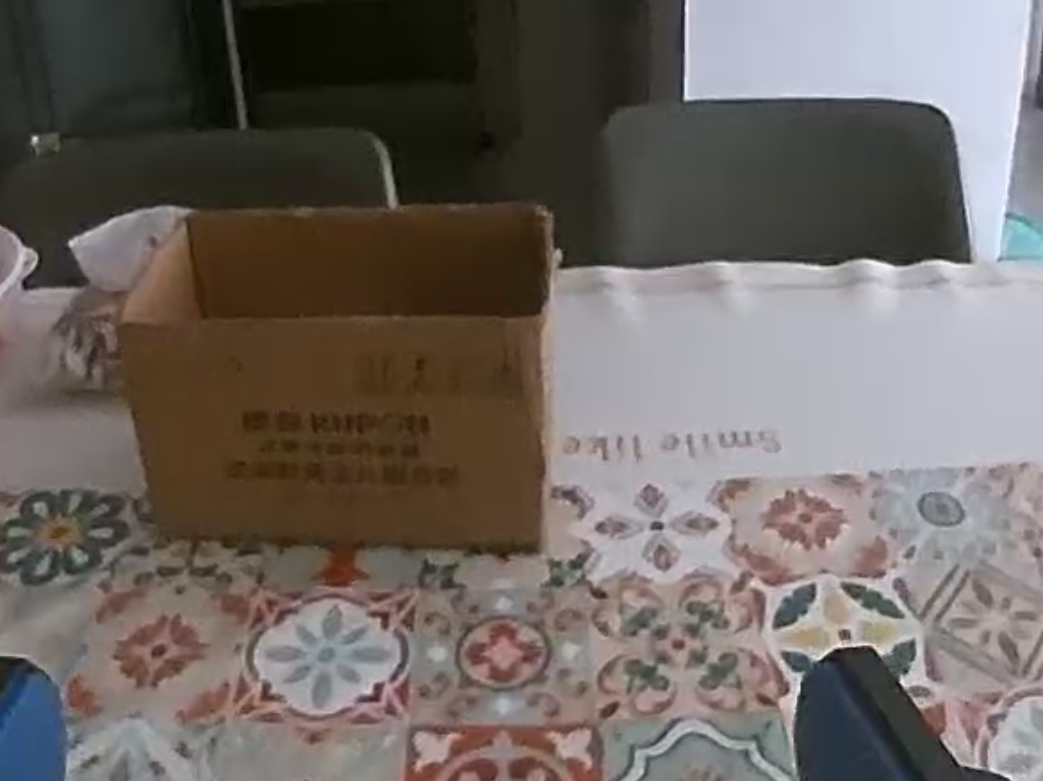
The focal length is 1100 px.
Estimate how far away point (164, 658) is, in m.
0.574
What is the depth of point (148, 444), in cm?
62.0
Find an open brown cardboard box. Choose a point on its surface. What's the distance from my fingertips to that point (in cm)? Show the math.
Where the fingertips would meet: at (434, 671), depth: about 12.9 cm
Open brown cardboard box: at (350, 371), depth: about 57.8 cm
Forward = object depth - fingertip depth = 57.8 - 12.9 = 44.9 cm
Right of the fingertips: about -4.1 cm
Down from the fingertips: about -3.5 cm
Total distance = sqrt(forward^2 + right^2 + down^2) = sqrt(44.9^2 + (-4.1)^2 + (-3.5)^2) = 45.2 cm
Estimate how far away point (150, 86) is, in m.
1.847
